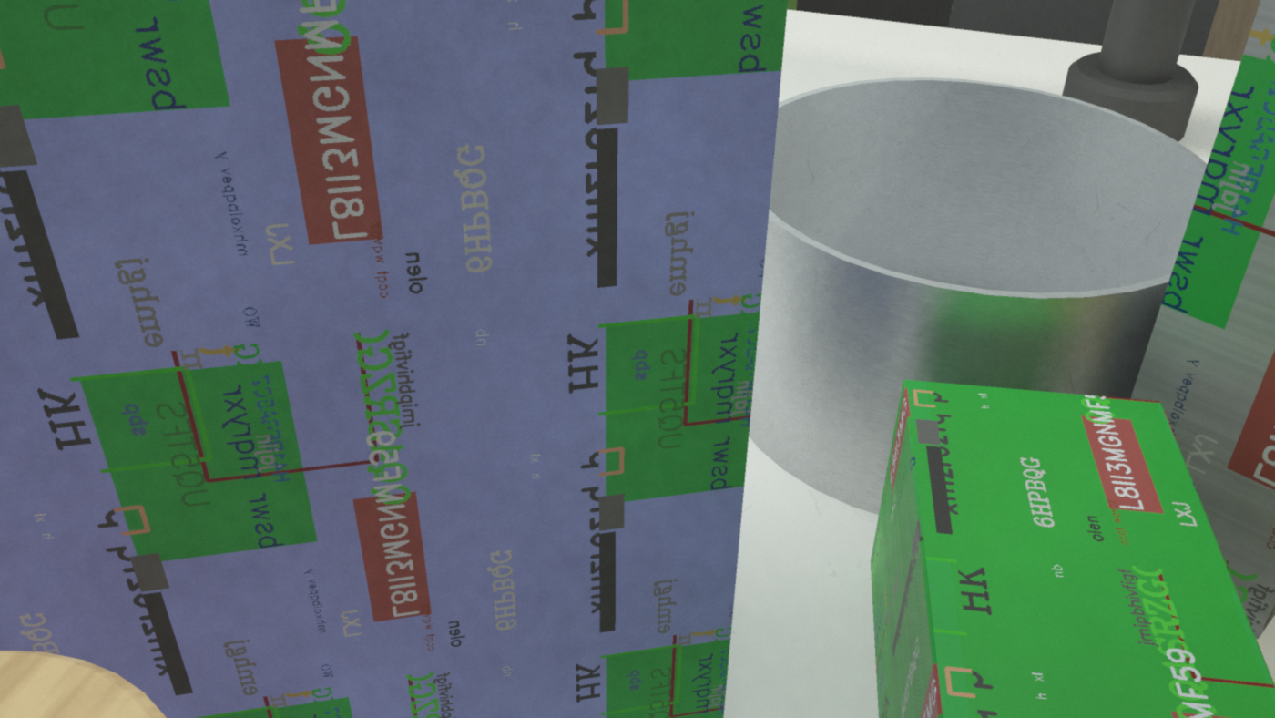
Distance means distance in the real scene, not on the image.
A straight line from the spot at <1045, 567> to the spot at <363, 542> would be 15.9 cm long.
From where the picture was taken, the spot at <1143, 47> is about 62.0 cm away.
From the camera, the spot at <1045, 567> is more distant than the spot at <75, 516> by 4.0 cm.
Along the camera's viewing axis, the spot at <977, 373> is 35.4 cm out.
